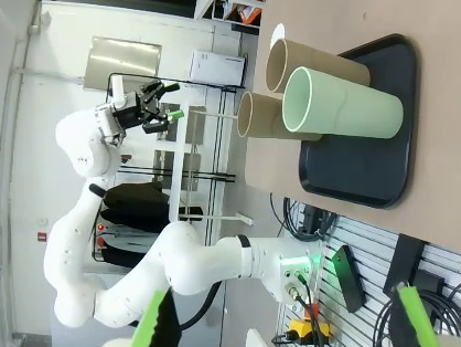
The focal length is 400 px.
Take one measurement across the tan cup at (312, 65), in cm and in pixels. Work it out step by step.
Physical size ≈ 16.2 cm
Opposite edges: (267, 65), (364, 65)
Apparent size = 364 - 267 = 97 px
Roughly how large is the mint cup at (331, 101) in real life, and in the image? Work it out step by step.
Physical size ≈ 17.1 cm
Opposite edges: (284, 98), (401, 106)
Apparent size = sqrt((401 - 284)^2 + (106 - 98)^2) = 117 px
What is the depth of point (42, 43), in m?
3.818
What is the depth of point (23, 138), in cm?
385.4
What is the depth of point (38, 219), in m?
3.995
